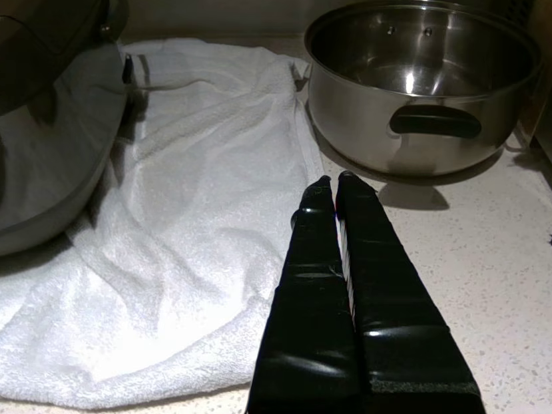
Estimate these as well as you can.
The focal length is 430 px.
The depth of the point at 176,220 is 42.8 cm.
As for the point at 431,88 and the point at 229,194, the farther away is the point at 431,88.
Of the point at 183,292 and the point at 189,411, the lower depth value goes to the point at 189,411.
Between the point at 130,342 and the point at 505,222, the nearer to the camera turns out to be the point at 130,342.
The real-world distance between the point at 431,88 and the point at 189,411 is approximately 46.9 cm.
